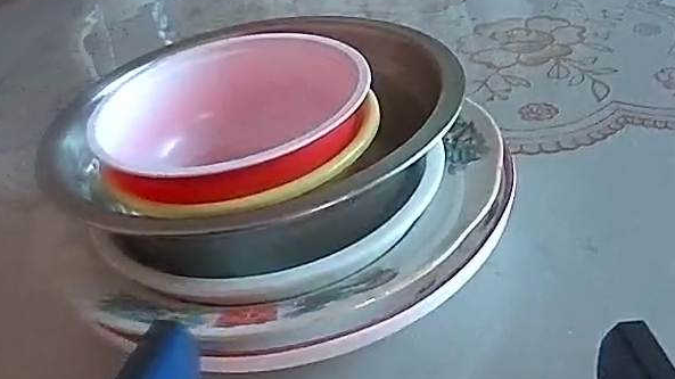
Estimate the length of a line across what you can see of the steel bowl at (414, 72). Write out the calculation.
Real size ~ 15.3 cm
Edge pixels: (55, 202), (462, 93)
Size in pixels = sqrt((462 - 55)**2 + (202 - 93)**2) = 421 px
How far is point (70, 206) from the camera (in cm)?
22.3
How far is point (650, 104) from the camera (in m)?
0.373
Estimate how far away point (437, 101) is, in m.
0.260
